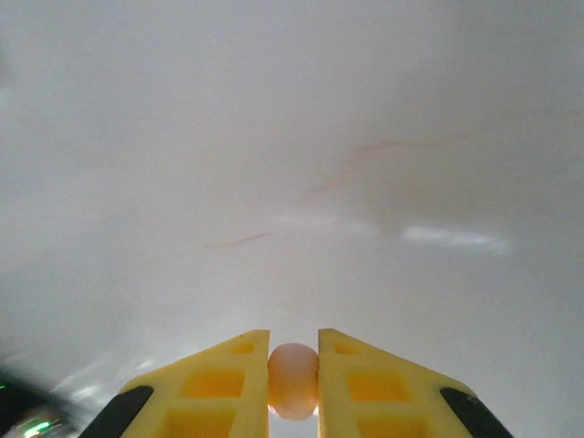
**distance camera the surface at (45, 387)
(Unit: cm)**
roughly 40.6 cm

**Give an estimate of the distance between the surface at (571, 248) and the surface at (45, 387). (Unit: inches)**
roughly 20.0 in

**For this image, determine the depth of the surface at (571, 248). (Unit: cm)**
roughly 9.7 cm

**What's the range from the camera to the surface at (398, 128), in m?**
roughly 0.102 m

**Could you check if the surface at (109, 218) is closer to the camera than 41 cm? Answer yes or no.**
yes

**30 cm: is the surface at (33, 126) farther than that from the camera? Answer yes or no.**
no

